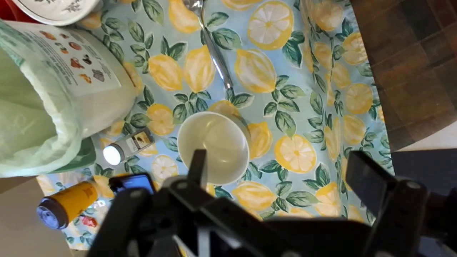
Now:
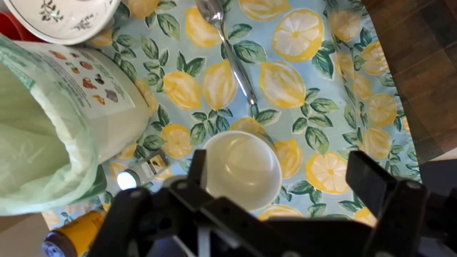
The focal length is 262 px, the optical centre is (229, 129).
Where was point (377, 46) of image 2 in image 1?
[357, 37]
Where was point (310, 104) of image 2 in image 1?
[280, 90]
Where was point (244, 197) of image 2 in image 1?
[218, 173]
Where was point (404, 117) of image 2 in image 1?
[379, 107]
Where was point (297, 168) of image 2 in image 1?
[267, 148]
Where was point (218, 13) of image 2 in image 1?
[198, 1]
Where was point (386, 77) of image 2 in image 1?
[365, 67]
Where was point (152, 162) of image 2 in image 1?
[136, 138]
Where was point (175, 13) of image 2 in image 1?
[159, 0]
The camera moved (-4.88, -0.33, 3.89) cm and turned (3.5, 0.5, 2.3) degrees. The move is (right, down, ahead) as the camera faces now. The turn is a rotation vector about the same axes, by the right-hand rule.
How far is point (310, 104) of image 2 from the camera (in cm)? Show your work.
Same point in image 1: (280, 90)
Lens distortion: small
Without the rotation = (280, 90) rotated by (-3.5, -0.5, -2.3) degrees = (276, 104)
Parallax in x = 276 - 310 = -34 px
Pixels from centre = 276 - 229 = 47 px
Depth = (focal length * move right - pixels from centre * move ahead) / parallax = (262 * (-4.88) - 47 * 3.89) / (-34) = (-1278.56 - 182.83) / (-34) = -1461.39 / (-34) = 43.0 cm
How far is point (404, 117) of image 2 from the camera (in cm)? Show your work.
Same point in image 1: (379, 107)
Lens distortion: small
Without the rotation = (379, 107) rotated by (-3.5, -0.5, -2.3) degrees = (375, 117)
Parallax in x = 375 - 404 = -29 px
Pixels from centre = 375 - 229 = 146 px
Depth = (focal length * move right - pixels from centre * move ahead) / parallax = (262 * (-4.88) - 146 * 3.89) / (-29) = (-1278.56 - 567.94) / (-29) = -1846.5 / (-29) = 63.7 cm
